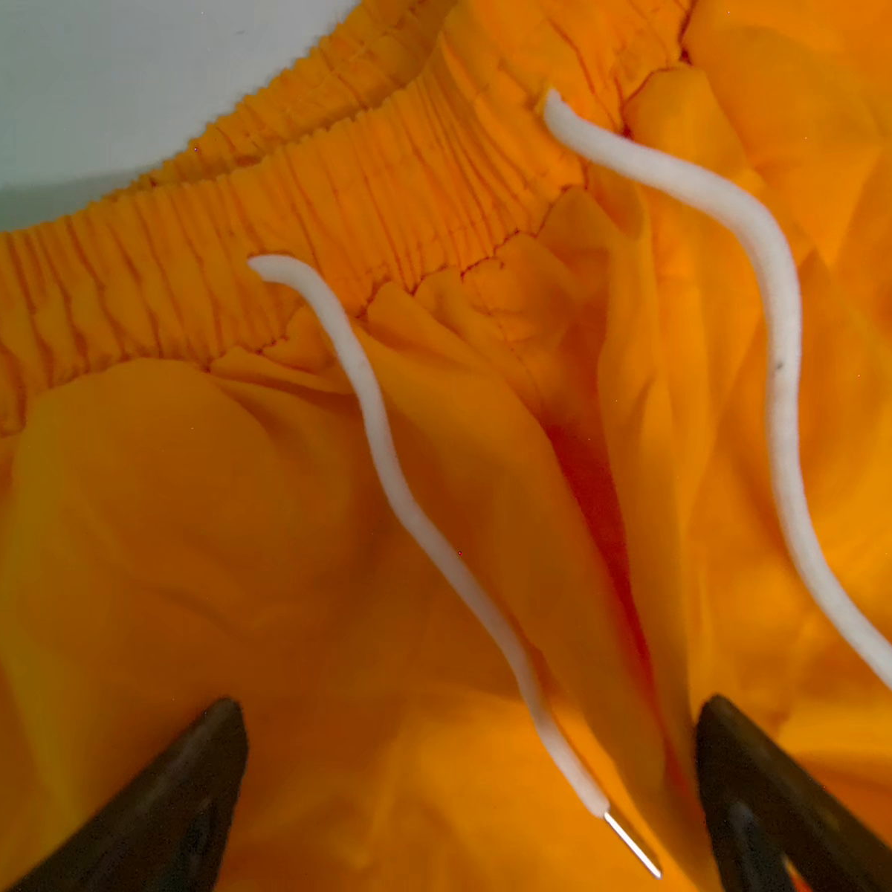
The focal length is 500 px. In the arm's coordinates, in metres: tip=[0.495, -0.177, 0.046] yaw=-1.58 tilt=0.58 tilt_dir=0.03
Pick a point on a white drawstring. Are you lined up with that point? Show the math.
White drawstring: at (703, 190)
Spot straight below the gripper: (463, 681)
Offset right in the image: about 0.047 m
Offset up in the image: about 0.093 m
Image right, in the arm's axes = (cos(yaw), sin(yaw)) = (cos(-1.58), sin(-1.58)) = (-0.009, -1.000)
Image up, in the arm's axes = (-sin(yaw), cos(yaw)) = (1.000, -0.009)
Move = offset right * image right + offset up * image up = 0.047 * (-0.009, -1.000) + 0.093 * (1.000, -0.009) = (0.093, -0.048) m
Goal = tip + move = (0.495, -0.177) + (0.093, -0.048) = (0.588, -0.225) m
Length of the move = sqrt(0.093^2 + (-0.048)^2) = 0.105 m
Lined up (within 0.02 m)? 0.105 >= 0.02, so no
